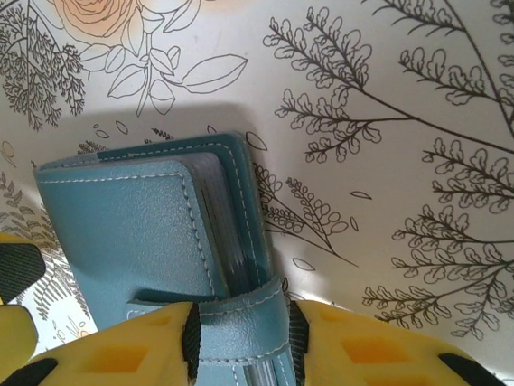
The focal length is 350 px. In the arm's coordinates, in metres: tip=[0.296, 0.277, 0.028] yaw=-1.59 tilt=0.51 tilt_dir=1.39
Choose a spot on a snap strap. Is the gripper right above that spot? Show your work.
Snap strap: at (238, 327)
Spot straight below the gripper: (245, 316)
Gap right in the picture ≈ -0.001 m
Gap up in the picture ≈ -0.003 m
Picture right, in the arm's axes = (cos(yaw), sin(yaw)) = (cos(-1.59), sin(-1.59)) = (-0.019, -1.000)
Picture up, in the arm's axes = (-sin(yaw), cos(yaw)) = (1.000, -0.019)
Move = gap right × picture right + gap up × picture up = -0.001 × (-0.019, -1.000) + (-0.003) × (1.000, -0.019) = (-0.003, 0.001) m
Goal = tip + move = (0.296, 0.277) + (-0.003, 0.001) = (0.293, 0.278) m
Length of the move = √((-0.003)² + 0.001²) = 0.003 m
Lined up (within 0.02 m)? 0.003 < 0.02, so yes
